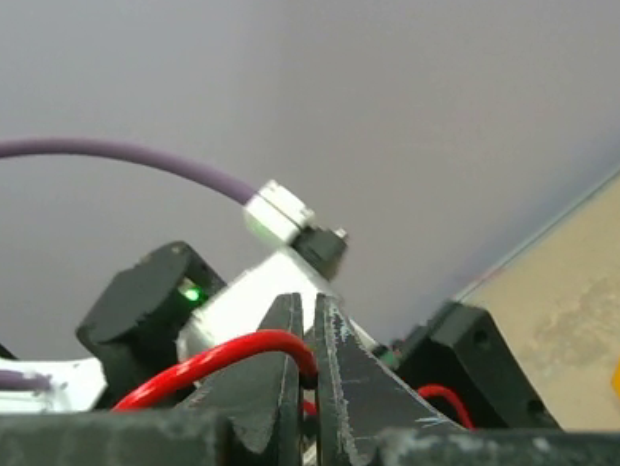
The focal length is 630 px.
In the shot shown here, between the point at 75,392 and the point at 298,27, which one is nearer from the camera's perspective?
the point at 75,392

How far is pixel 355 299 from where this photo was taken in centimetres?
80.2

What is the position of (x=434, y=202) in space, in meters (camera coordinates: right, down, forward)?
(0.158, -0.038, 0.790)

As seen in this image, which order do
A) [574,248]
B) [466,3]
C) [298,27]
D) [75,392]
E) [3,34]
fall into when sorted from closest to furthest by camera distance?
[75,392]
[3,34]
[298,27]
[466,3]
[574,248]

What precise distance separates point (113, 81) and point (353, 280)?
37.0cm

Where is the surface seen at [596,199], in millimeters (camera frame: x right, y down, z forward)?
(368, -43, 796)

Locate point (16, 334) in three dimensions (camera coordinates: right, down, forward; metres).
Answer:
(-0.314, 0.109, 0.668)

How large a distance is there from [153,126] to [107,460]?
632 millimetres

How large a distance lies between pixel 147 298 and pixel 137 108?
42.0 cm

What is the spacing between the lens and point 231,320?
0.179 metres

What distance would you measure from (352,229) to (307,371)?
2.184 feet

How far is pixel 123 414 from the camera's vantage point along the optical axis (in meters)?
0.034

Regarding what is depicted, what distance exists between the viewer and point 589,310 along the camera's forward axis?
2.214 ft

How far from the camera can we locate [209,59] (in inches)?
24.82

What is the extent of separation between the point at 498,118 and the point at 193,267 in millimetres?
618

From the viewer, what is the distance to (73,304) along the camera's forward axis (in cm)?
67.9

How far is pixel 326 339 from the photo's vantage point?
111 millimetres

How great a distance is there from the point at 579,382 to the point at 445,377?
1.528 feet

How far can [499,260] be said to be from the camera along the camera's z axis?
2.783 feet

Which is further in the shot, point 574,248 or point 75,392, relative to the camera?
point 574,248

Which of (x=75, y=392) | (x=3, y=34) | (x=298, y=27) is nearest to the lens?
(x=75, y=392)

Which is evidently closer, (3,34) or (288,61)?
(3,34)

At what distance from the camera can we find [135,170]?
2.121 ft
